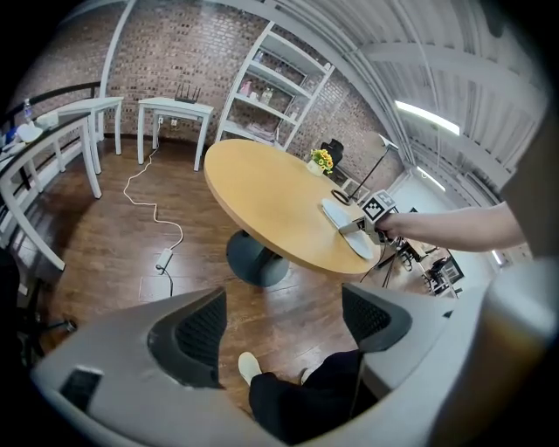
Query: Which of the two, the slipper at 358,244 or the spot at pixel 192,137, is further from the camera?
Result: the spot at pixel 192,137
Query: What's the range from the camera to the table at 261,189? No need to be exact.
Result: 41 centimetres
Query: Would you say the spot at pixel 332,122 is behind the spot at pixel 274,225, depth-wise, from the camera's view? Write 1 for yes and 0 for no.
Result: 1
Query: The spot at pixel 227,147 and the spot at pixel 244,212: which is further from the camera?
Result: the spot at pixel 227,147
